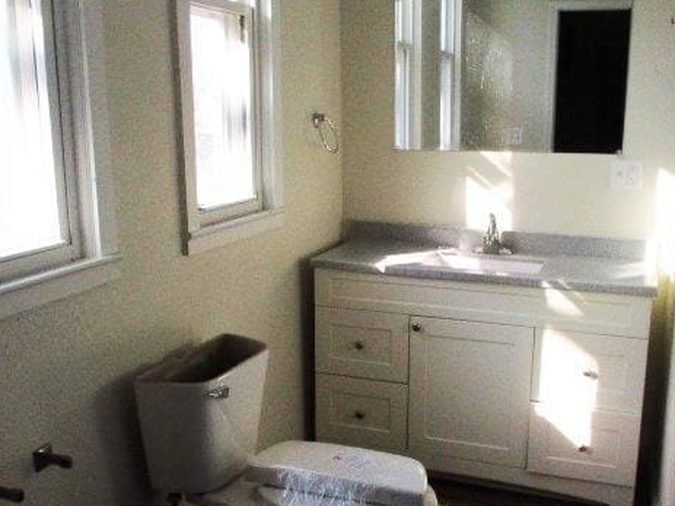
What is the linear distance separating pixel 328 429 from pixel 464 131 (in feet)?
4.27

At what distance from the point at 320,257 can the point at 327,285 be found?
0.36 feet

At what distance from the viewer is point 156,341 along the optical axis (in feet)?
6.85

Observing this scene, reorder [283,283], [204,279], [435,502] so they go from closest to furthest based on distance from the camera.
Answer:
[435,502] → [204,279] → [283,283]

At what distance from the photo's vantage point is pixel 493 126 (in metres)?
3.01

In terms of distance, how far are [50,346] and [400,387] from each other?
4.93 feet

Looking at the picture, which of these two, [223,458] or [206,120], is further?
[206,120]

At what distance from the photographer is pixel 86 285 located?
1.79 metres

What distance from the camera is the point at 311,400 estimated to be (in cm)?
312

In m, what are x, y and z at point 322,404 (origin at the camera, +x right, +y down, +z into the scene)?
(-0.06, 0.60, 3.02)

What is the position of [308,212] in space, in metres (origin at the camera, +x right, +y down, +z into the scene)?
(-0.11, -0.16, 2.99)

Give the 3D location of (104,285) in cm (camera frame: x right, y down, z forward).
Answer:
(-56, 8, 187)

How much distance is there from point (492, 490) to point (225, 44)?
1.86 metres

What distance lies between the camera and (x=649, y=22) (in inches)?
108

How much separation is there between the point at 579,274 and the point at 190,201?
4.49 feet

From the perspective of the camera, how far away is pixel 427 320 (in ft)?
9.15

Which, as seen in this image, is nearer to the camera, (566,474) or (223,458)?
(223,458)

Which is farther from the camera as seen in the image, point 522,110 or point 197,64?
point 522,110

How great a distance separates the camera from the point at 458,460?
284 cm

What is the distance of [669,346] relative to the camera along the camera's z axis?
2.58 metres

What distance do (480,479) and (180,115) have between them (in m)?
1.72

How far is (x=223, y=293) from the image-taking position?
95.2 inches

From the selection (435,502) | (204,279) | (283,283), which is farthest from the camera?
(283,283)
